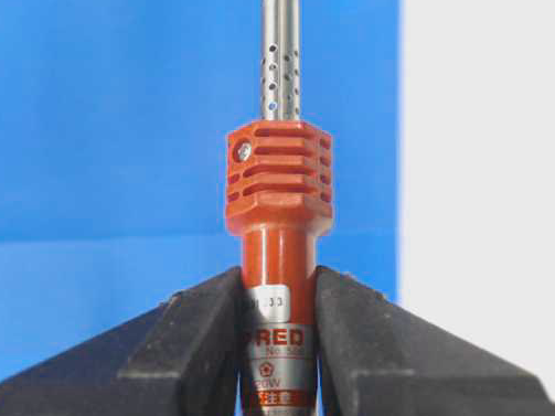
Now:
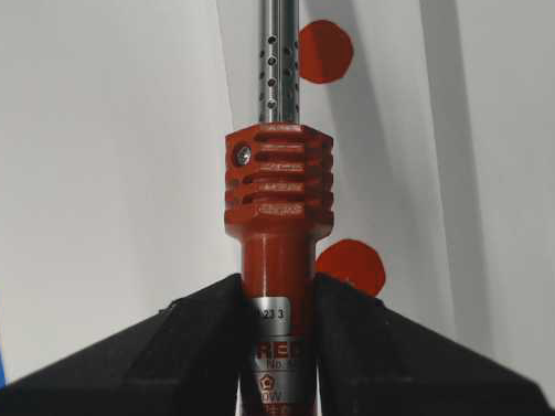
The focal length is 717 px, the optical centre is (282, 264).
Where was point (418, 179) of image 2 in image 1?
out of view
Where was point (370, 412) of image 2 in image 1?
on the gripper
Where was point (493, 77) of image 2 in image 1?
out of view
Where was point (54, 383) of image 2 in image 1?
on the gripper
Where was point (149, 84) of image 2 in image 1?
out of view
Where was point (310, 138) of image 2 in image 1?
moved
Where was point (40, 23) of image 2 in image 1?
out of view
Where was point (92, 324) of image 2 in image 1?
[492, 117]
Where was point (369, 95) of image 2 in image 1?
out of view
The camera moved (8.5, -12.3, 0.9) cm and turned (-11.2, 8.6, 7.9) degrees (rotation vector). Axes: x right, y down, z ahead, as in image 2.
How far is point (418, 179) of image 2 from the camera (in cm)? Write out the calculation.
In image 1: out of view, so can't triangulate
Estimated depth ~ 19.7 cm
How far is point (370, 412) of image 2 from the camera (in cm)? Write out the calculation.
In image 1: it moves with the camera, so can't triangulate
Estimated depth ~ 8.0 cm
